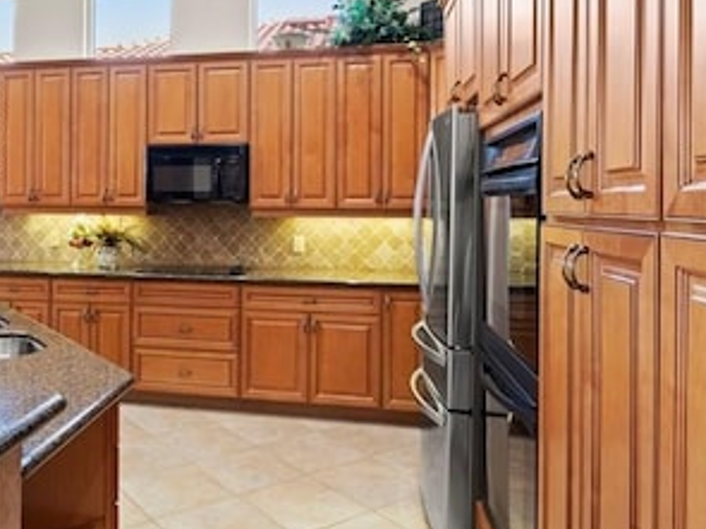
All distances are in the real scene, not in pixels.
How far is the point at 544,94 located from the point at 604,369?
2.20 feet

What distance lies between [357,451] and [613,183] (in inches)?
105

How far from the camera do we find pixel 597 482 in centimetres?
140

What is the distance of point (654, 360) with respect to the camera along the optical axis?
3.87 feet

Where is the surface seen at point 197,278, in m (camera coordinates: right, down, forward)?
(-0.98, 0.08, 4.05)

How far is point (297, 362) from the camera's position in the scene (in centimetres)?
406

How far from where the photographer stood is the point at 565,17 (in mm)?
1505

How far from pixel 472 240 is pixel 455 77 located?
1.02 metres

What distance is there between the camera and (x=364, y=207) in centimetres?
418

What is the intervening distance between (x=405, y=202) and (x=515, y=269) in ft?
7.17

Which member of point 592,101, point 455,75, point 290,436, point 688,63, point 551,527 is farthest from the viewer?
point 290,436

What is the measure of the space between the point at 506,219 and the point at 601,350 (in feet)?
2.52

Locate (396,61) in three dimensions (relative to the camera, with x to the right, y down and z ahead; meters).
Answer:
(0.23, -1.24, 4.08)

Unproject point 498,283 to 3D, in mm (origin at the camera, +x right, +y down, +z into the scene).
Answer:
(422, 49, 2179)

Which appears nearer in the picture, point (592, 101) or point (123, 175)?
point (592, 101)

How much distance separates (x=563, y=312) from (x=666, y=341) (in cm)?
43

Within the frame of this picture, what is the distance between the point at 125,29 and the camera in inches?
181

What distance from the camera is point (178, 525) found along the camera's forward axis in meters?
2.70

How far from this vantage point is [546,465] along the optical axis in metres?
1.67

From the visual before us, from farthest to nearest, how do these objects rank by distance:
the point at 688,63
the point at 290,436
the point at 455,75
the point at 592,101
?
the point at 290,436
the point at 455,75
the point at 592,101
the point at 688,63

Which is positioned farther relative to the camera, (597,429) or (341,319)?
(341,319)

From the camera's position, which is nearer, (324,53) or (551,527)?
(551,527)

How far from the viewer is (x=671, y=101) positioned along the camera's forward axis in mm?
1097
